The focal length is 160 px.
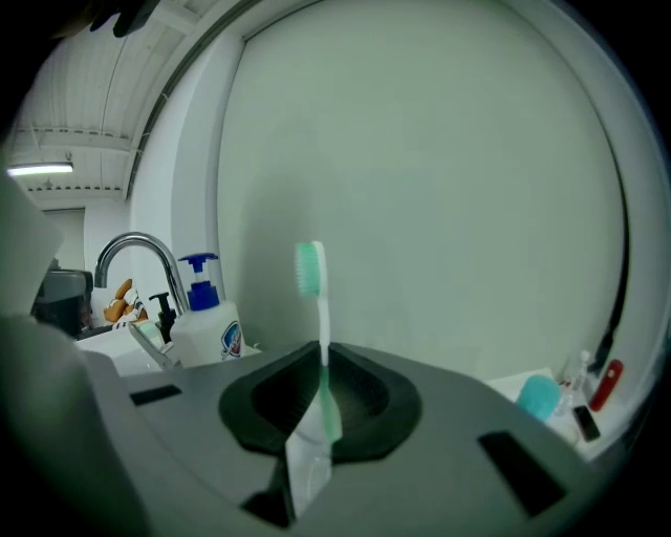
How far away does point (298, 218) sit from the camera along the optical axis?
377 millimetres

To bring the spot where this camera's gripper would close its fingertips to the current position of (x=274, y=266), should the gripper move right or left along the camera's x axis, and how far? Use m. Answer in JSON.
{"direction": "left", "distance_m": 0.143}

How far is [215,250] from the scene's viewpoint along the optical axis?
0.51 metres

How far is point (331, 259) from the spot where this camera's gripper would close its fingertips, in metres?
0.26

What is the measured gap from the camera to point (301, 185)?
36.2 centimetres

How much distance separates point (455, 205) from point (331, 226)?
264 mm

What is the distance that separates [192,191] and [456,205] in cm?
75.5

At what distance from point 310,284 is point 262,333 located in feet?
1.55

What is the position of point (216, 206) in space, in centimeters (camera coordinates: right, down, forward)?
(-41.9, -23.2, 49.8)

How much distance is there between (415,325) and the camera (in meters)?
0.31

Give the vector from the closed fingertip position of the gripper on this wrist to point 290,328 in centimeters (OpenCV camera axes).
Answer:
(-10.0, 12.0, 32.2)

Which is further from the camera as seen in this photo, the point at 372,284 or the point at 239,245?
the point at 239,245

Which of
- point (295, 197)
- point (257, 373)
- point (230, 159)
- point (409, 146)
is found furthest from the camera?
point (230, 159)

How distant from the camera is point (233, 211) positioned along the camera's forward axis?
18.04 inches

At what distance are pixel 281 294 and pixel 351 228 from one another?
0.26 m

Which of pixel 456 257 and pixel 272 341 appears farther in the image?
pixel 272 341

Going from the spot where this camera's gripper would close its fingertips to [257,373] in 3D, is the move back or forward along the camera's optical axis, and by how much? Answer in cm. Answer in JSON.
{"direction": "back", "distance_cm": 4.1}

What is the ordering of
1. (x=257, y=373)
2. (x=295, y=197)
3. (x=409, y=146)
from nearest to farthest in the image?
1. (x=257, y=373)
2. (x=409, y=146)
3. (x=295, y=197)

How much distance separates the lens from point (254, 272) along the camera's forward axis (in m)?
0.45

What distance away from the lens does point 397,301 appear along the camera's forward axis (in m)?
0.32

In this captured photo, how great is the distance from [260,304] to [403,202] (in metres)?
0.47

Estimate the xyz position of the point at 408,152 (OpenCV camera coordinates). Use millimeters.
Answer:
(167, -242, 267)

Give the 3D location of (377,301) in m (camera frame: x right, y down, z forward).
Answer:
(0.108, 0.073, 0.334)

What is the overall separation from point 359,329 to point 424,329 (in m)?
0.15

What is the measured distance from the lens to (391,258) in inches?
12.29

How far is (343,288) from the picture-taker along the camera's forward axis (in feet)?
1.18
